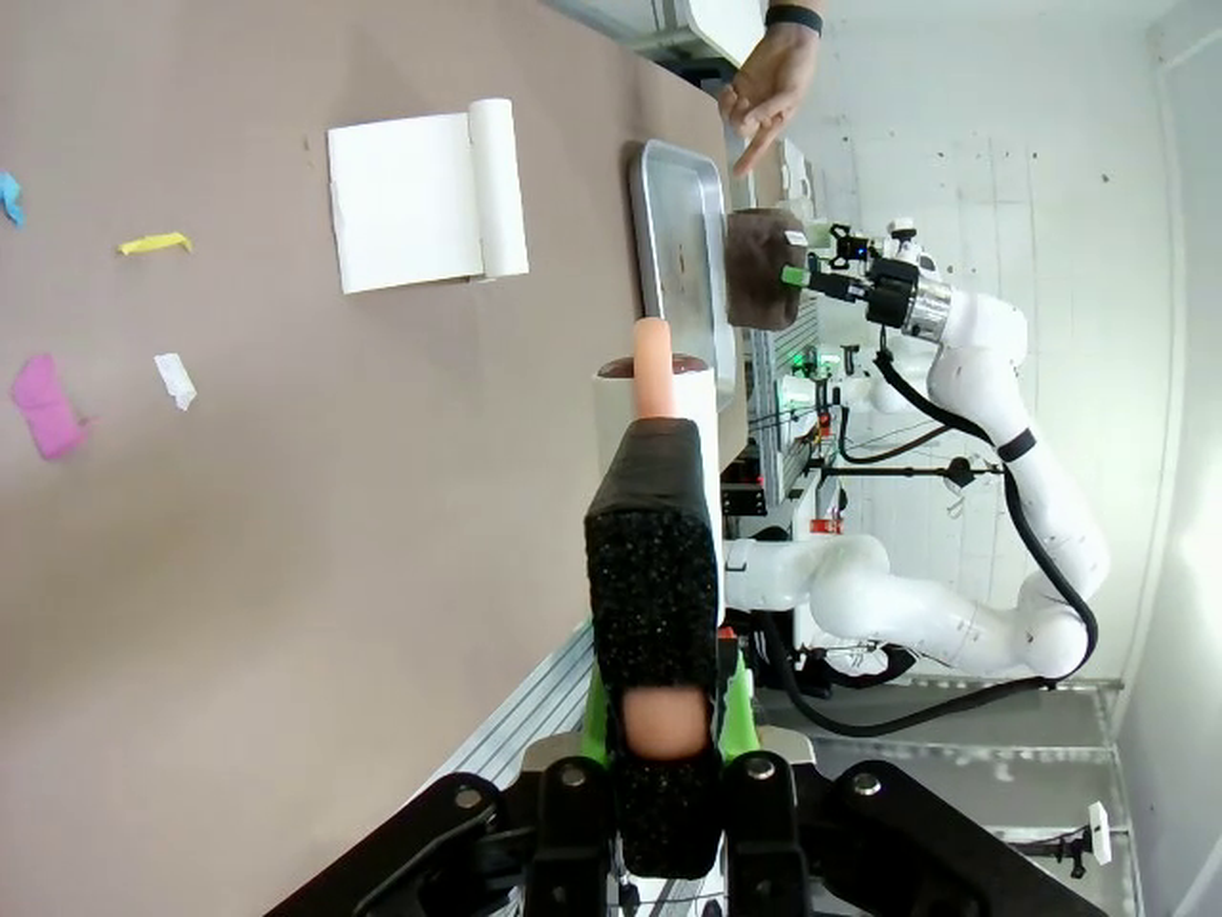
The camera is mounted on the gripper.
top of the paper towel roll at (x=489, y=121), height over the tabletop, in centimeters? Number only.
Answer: 8.9
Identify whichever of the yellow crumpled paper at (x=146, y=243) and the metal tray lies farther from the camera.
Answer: metal tray
